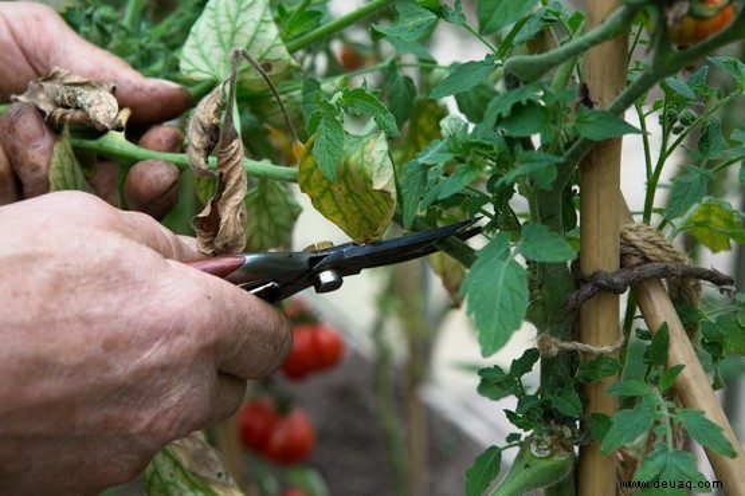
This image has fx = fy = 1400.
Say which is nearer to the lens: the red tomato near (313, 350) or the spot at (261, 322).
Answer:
spot at (261, 322)
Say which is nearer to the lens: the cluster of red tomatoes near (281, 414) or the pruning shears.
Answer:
pruning shears
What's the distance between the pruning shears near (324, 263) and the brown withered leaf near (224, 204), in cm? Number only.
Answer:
4.4
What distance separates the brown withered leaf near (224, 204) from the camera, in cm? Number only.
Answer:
52.0
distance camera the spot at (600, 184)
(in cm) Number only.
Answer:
47.2
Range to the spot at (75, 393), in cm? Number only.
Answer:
47.2
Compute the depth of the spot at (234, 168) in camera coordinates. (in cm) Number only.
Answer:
52.1
